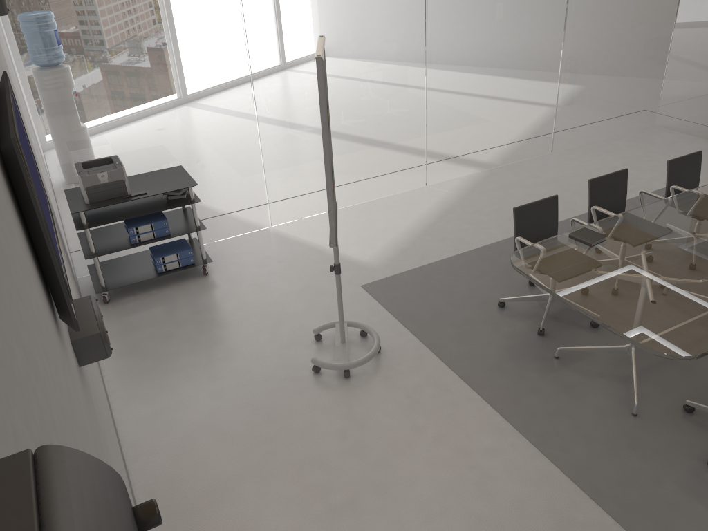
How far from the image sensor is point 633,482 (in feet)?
10.6

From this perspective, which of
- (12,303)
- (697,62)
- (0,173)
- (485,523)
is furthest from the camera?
(697,62)

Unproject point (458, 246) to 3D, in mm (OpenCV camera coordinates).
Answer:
(960, -175, 5654)

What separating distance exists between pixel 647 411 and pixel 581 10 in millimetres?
5056

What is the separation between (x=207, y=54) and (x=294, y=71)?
2.68ft

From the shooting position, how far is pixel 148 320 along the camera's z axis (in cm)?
486

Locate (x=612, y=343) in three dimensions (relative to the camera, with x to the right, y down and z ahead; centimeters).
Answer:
(181, 54, 428)

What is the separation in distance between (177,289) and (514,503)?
3299mm

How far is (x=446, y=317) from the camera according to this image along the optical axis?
4658mm

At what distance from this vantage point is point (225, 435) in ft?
12.2

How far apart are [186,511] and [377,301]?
7.33 feet

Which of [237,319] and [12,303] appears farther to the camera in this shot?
[237,319]

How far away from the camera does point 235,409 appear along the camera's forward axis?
3905 millimetres

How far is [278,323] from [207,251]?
1503mm

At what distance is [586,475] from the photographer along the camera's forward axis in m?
3.30

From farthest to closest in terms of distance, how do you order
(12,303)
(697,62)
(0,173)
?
1. (697,62)
2. (0,173)
3. (12,303)

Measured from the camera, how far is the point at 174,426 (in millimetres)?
3803

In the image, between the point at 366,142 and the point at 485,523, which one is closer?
the point at 485,523

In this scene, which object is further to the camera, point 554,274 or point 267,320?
point 267,320

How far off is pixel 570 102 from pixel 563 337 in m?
4.14

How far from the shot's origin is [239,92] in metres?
5.51

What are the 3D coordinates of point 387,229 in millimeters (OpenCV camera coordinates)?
(331, -358, 6046)

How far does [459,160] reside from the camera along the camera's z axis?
23.0ft
